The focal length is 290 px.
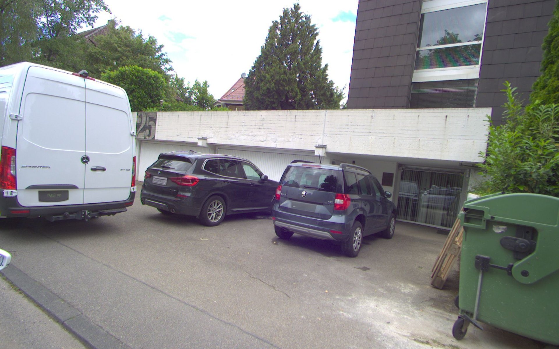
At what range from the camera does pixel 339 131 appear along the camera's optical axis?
9.09m

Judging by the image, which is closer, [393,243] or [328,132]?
[393,243]

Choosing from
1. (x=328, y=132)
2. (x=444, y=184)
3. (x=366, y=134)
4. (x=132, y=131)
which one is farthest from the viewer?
(x=444, y=184)

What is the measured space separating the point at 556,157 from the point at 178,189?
244 inches

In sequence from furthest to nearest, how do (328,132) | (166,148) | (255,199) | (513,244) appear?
(166,148) → (328,132) → (255,199) → (513,244)

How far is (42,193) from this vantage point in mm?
4272

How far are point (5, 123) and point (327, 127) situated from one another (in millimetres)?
7577

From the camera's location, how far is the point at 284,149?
1038 cm

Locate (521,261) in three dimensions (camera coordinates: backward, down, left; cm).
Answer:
(-250, 66, -210)

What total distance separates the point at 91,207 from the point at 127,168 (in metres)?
0.91

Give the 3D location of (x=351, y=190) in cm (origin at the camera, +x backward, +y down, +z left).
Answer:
(-507, 14, -124)

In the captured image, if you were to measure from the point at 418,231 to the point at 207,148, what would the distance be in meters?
9.06

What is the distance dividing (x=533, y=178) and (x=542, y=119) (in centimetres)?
88

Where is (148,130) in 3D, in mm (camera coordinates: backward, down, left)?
(-14159, -2448, 6530)

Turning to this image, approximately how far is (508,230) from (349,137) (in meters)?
6.56

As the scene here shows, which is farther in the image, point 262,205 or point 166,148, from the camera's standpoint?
point 166,148

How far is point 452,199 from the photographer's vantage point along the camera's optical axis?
33.1ft

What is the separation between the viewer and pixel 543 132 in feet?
12.7

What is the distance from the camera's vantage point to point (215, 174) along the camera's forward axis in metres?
6.71

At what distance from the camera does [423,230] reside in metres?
9.08

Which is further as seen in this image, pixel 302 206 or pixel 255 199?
pixel 255 199

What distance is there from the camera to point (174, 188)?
20.4ft

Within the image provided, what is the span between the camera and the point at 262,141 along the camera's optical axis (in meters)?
10.6
